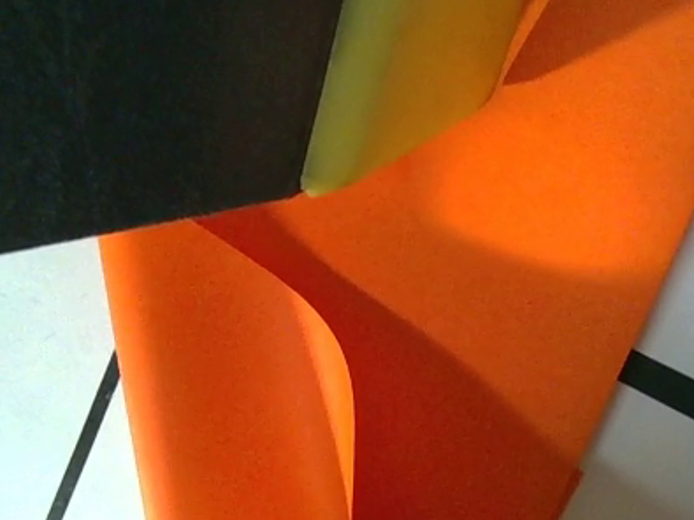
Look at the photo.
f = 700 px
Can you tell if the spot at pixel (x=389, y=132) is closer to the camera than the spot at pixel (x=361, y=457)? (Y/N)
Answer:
Y
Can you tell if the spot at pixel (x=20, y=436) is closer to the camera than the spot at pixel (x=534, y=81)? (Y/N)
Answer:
N
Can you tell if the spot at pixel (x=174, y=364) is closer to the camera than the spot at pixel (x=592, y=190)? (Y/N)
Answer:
N
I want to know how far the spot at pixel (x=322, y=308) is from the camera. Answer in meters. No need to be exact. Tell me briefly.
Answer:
Depth: 0.10 metres.
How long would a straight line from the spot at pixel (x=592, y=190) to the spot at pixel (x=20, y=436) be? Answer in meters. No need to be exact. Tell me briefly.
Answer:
Around 0.12 metres, point to point.
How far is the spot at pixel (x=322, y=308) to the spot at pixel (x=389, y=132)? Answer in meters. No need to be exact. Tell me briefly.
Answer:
Around 0.04 metres.
